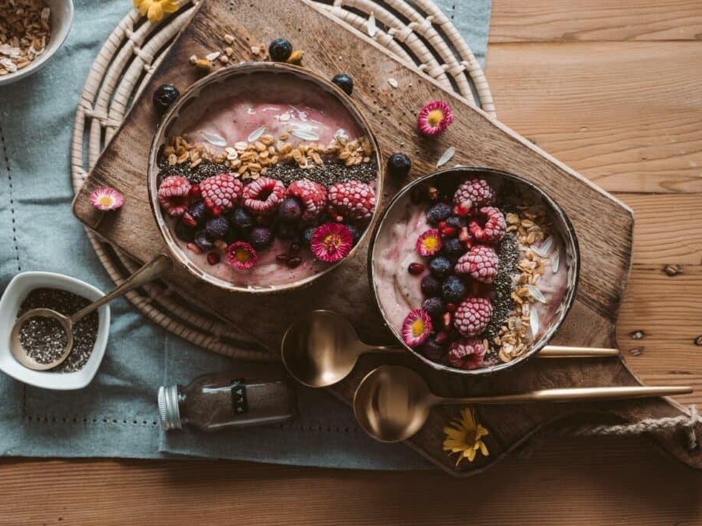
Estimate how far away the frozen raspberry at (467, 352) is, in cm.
69.8
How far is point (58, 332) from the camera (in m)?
0.755
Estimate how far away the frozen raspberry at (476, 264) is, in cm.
68.6
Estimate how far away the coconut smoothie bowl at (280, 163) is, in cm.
70.6
